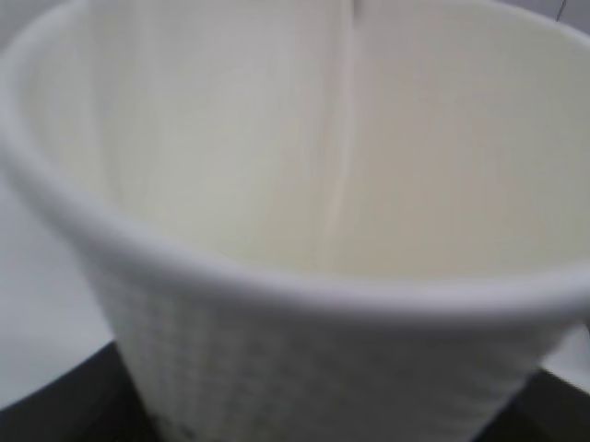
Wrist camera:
Relative to the spot at 9,312, the spot at 5,243 is further back by 3.6cm.
distance from the spot at 18,372 to the spot at 1,235 is roughly 10.0cm
Between the spot at 41,328 and the spot at 1,235, the one that lies farther from the camera is the spot at 1,235.
The camera's distance to the spot at 17,334 comes out to 22.0cm.
